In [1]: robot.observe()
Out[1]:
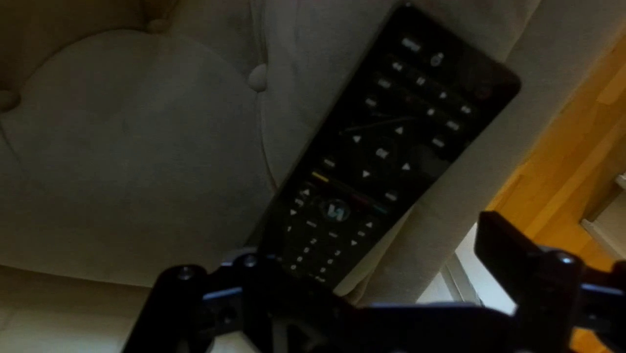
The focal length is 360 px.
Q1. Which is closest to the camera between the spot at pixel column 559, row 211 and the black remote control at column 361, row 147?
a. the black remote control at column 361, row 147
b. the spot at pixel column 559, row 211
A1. a

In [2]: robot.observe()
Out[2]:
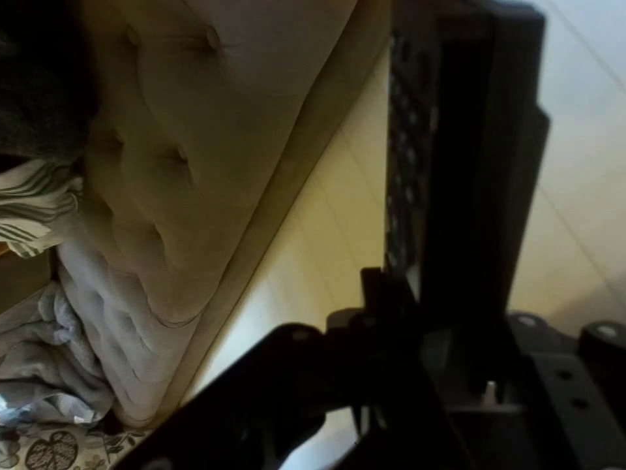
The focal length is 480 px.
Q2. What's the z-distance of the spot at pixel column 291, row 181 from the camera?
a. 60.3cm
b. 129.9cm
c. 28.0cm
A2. a

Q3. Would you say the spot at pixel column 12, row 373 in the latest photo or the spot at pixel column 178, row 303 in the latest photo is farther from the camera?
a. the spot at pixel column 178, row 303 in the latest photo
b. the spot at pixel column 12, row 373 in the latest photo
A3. b

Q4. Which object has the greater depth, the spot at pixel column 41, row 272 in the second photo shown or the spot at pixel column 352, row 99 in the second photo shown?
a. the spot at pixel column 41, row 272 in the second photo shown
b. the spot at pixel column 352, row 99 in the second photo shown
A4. a

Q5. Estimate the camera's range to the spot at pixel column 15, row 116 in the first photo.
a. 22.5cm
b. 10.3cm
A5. a

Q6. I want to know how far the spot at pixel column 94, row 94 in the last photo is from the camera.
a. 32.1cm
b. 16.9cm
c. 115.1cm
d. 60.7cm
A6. d

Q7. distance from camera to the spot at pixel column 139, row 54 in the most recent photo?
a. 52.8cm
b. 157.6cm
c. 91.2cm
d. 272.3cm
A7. a

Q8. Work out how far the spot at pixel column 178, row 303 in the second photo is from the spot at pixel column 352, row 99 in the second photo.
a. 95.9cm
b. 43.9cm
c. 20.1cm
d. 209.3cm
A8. b

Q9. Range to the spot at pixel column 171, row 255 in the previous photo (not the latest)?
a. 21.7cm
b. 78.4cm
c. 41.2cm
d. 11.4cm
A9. a

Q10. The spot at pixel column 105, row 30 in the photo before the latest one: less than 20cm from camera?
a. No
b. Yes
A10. a

